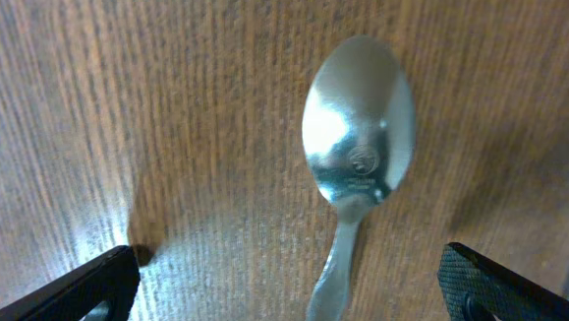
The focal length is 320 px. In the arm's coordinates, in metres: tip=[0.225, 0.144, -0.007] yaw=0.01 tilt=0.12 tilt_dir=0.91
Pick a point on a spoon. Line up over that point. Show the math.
Spoon: pixel (359, 113)
Going straight down, the gripper lands at: (286, 247)
Offset right in the picture ≈ 0.017 m
Offset up in the picture ≈ 0.046 m
Picture right, in the arm's axes = (cos(yaw), sin(yaw)) = (cos(0.01), sin(0.01)) = (1.000, 0.010)
Picture up, in the arm's axes = (-sin(yaw), cos(yaw)) = (-0.010, 1.000)
Move = offset right * picture right + offset up * picture up = 0.017 * (1.000, 0.010) + 0.046 * (-0.010, 1.000) = (0.017, 0.046) m
Target = tip + move = (0.225, 0.144) + (0.017, 0.046) = (0.242, 0.190) m
Length of the move = sqrt(0.017^2 + 0.046^2) = 0.049 m
Lined up to begin with (within 0.02 m)? 0.049 >= 0.02, so no
